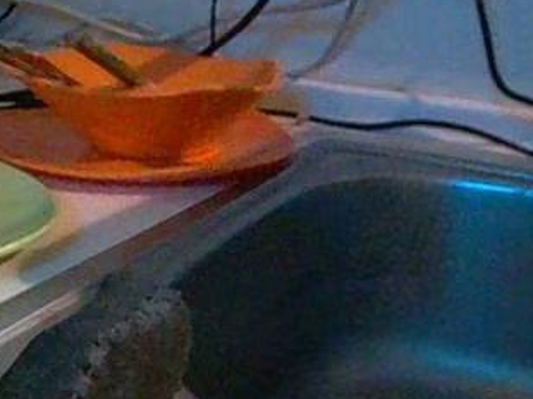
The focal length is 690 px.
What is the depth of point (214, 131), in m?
0.466
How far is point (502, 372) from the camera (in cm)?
52.8
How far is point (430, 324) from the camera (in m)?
0.534
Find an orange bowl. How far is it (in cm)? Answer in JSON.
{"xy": [167, 119], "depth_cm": 43.2}
